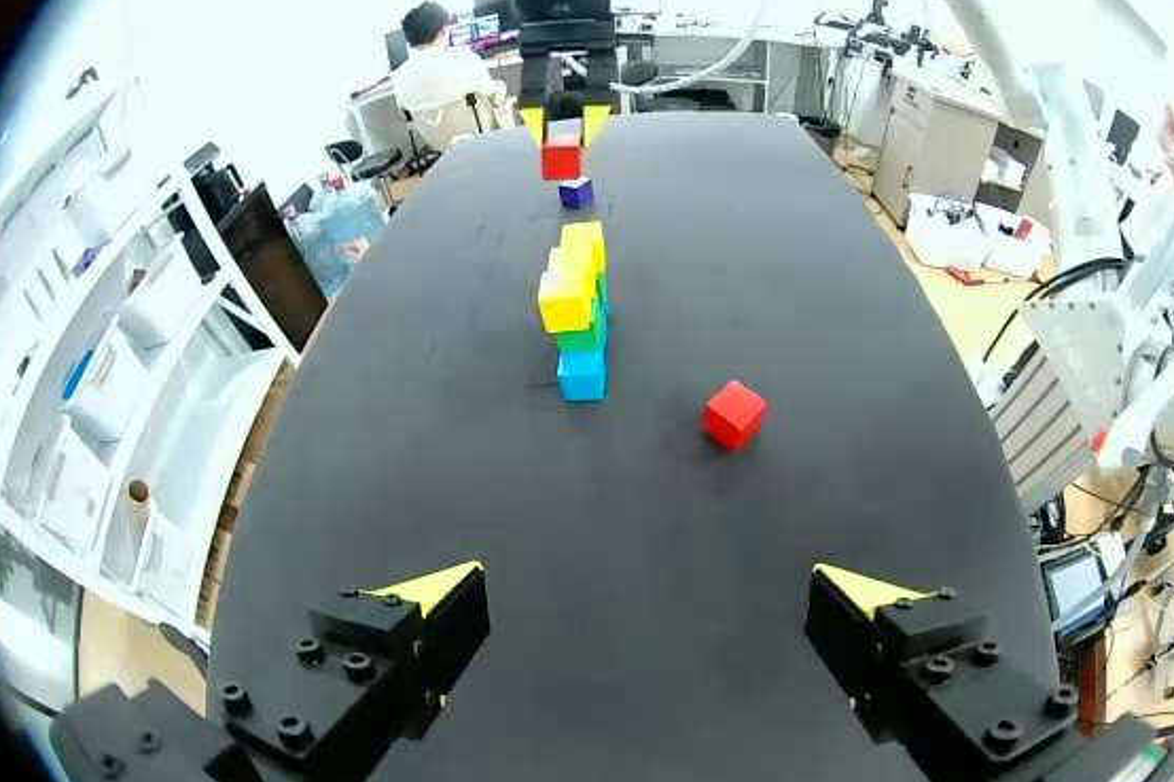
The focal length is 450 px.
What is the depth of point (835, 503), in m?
0.277
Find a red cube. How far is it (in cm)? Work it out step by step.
Location: (736, 414)
Opposite edges: (712, 437), (756, 393)
Span in pixels = sqrt((756 - 712)**2 + (437 - 393)**2) = 62 px
Real span ~ 4.2 cm
Distance from the camera = focal length * real span / span in pixels = 450 * 4.2 / 62 = 30.5 cm
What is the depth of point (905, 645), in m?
0.058
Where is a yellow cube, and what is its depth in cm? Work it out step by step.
Location: (566, 304)
Opposite edges: (564, 276), (564, 331)
Span in pixels = 331 - 276 = 55 px
Real span ~ 3.7 cm
Distance from the camera = focal length * real span / span in pixels = 450 * 3.7 / 55 = 30.3 cm
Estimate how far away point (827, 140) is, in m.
2.036
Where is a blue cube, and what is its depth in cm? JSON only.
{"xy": [579, 367], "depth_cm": 31.8}
